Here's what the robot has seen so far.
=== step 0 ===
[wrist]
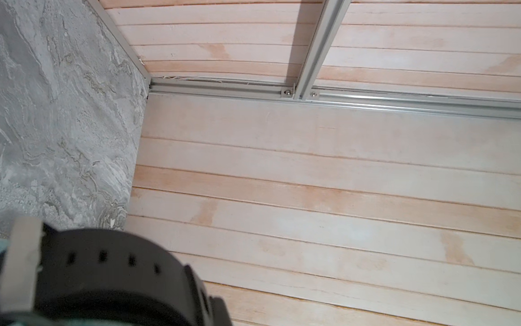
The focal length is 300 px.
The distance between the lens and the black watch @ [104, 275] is 64 millimetres.
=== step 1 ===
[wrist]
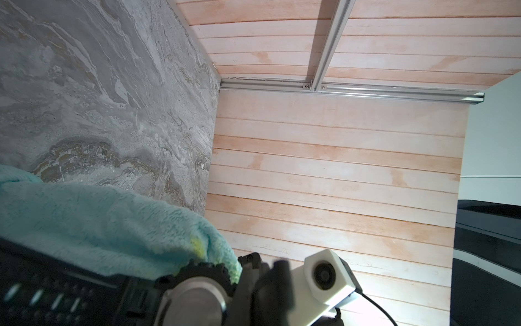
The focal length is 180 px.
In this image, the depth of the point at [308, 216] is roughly 726 millimetres.
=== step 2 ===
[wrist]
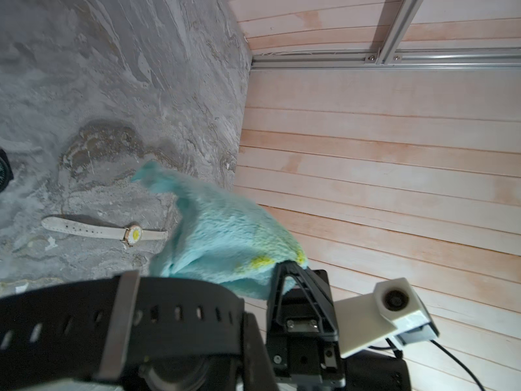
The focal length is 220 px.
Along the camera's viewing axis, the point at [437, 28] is 548 millimetres out.
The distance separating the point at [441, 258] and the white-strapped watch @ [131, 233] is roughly 781 millimetres.
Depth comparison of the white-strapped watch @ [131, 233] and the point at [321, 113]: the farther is the point at [321, 113].
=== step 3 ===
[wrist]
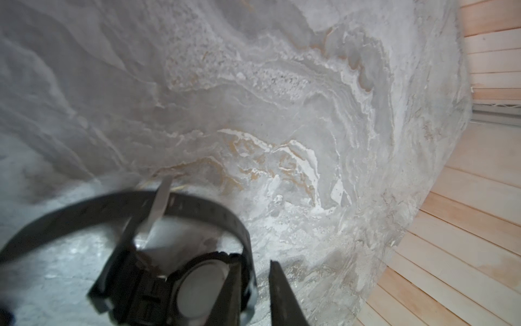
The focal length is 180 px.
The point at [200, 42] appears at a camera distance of 83 millimetres.
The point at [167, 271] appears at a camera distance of 117 millimetres.
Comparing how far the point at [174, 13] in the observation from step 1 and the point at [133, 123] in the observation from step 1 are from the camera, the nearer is the point at [133, 123] in the observation from step 1.
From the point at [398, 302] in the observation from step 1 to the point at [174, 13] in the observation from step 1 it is 1080 millimetres.
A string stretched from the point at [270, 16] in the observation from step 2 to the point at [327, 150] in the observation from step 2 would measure 367 millimetres.
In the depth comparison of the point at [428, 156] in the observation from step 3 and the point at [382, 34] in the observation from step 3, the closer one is the point at [382, 34] in the observation from step 3.
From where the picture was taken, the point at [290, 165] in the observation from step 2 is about 731 millimetres away.
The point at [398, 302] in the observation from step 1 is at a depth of 680 millimetres.
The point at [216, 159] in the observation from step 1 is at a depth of 768 millimetres.
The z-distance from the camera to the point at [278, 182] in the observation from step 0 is 735 millimetres.
